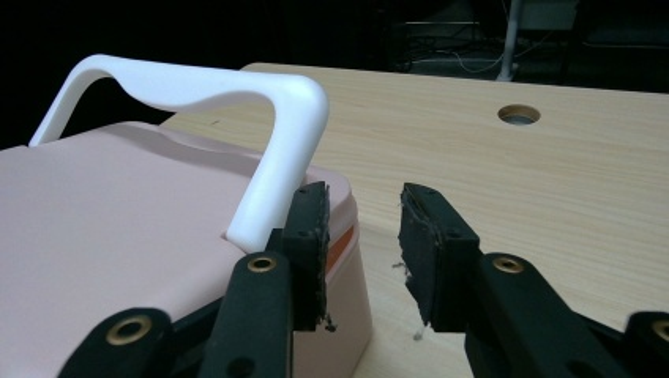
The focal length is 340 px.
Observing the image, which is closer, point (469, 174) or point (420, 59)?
point (469, 174)

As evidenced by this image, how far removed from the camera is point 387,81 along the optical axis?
0.57 metres

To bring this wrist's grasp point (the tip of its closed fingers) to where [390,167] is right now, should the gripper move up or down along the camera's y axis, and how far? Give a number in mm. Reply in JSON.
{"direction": "up", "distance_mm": 35}

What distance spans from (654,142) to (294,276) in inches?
18.09

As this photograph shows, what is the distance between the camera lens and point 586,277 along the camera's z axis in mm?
270

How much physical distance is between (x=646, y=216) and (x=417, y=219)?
1.087ft

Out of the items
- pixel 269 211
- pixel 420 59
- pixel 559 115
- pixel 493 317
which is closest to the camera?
pixel 493 317

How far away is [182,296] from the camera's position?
0.09 metres

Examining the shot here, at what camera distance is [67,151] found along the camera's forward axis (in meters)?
0.21

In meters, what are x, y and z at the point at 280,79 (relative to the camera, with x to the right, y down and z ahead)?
(-0.022, -0.046, 0.143)

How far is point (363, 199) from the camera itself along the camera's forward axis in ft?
1.25

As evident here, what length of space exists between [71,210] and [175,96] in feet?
0.26

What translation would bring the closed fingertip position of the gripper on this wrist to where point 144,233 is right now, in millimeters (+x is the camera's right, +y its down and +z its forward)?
(-84, 9, 24)

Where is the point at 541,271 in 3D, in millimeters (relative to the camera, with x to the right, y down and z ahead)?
(173, 68, 282)

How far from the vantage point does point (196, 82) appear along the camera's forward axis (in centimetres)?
18.4

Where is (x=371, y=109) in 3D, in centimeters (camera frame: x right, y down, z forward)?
(5.8, -12.0, 51.2)

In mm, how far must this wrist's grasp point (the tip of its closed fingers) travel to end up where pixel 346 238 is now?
68

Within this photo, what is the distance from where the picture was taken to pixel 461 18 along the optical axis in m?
2.01

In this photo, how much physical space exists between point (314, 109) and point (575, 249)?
0.28m

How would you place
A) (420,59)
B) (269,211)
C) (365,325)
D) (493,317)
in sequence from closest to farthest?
(493,317)
(269,211)
(365,325)
(420,59)

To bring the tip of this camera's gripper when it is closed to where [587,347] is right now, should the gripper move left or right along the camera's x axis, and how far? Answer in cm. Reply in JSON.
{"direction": "right", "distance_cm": 2.9}

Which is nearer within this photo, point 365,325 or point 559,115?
point 365,325

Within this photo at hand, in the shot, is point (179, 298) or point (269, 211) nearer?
point (179, 298)

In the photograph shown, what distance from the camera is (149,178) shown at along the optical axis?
0.18 meters

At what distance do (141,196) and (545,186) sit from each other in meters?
0.36

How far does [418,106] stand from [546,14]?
129.3 cm

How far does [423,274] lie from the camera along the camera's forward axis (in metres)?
0.09
